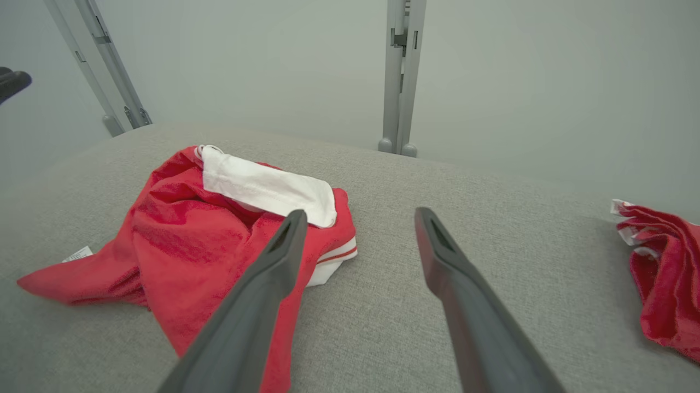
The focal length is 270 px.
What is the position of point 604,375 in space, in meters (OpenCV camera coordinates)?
(0.173, 0.123, 0.176)

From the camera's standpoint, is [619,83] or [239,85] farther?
[239,85]

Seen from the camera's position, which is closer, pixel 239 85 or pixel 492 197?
pixel 492 197

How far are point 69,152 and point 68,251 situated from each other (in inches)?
35.34

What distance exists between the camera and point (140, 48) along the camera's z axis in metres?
0.871

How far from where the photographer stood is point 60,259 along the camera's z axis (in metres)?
0.274

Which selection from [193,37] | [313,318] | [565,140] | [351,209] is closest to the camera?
[313,318]

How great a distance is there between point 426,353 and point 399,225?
127 millimetres

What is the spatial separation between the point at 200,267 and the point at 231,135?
0.355 metres

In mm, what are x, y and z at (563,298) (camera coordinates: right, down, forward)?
(177, 85, 221)

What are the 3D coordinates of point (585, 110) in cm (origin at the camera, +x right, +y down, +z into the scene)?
(46.4, -17.1, 52.2)

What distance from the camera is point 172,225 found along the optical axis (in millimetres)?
217

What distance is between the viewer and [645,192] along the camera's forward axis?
1.845ft

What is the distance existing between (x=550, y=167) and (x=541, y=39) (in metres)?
0.279

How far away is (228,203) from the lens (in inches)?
9.92

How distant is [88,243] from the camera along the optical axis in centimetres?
28.8

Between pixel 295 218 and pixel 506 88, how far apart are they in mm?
612

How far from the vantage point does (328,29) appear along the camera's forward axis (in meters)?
0.631

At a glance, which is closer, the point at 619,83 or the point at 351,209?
the point at 351,209

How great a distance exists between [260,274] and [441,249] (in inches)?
2.22

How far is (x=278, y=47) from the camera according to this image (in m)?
0.702

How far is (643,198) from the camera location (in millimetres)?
567

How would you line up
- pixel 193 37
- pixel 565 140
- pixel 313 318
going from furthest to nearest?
pixel 193 37
pixel 565 140
pixel 313 318
